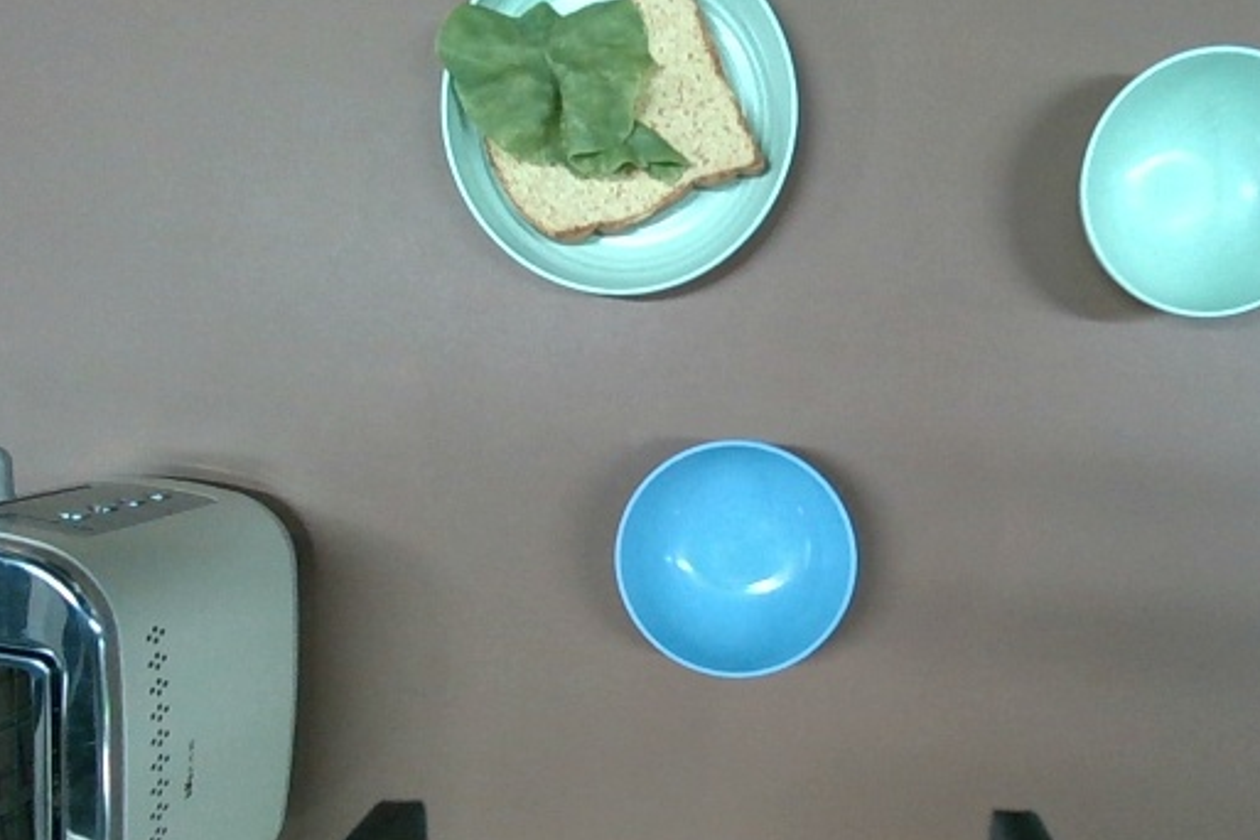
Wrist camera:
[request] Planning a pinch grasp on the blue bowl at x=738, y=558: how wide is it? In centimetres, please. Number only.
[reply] 13.9
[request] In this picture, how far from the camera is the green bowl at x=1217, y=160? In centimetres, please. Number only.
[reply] 52.3
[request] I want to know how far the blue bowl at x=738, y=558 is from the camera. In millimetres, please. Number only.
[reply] 582
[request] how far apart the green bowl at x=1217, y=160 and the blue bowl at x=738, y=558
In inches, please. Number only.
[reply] 13.9
